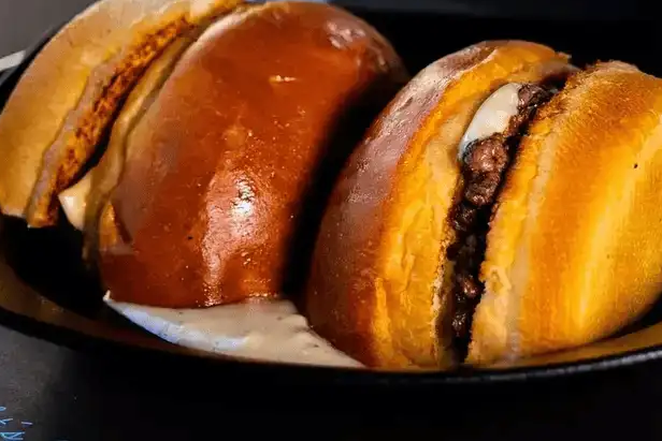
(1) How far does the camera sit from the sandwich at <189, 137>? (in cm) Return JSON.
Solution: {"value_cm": 42.0}
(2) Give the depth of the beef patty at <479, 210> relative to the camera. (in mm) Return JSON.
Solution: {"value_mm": 390}
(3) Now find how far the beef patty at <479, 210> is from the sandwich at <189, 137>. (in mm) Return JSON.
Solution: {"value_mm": 71}
